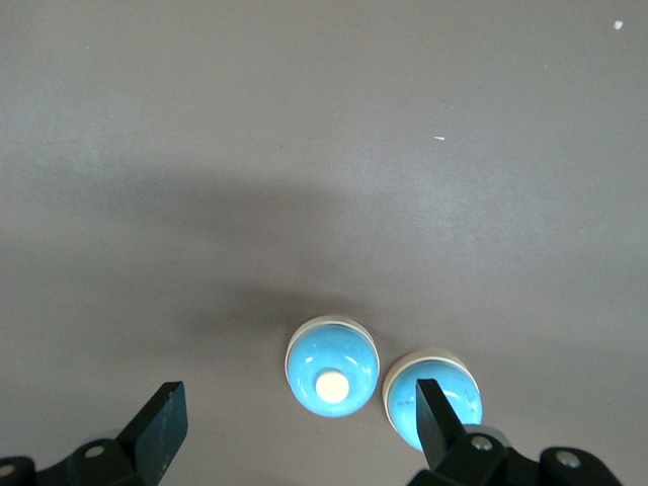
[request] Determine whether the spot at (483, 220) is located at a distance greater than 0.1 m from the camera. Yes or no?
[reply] yes
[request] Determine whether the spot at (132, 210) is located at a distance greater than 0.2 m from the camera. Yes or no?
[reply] yes
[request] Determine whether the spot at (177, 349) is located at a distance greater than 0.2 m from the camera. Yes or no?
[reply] yes
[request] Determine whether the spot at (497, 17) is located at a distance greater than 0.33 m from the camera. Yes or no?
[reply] no
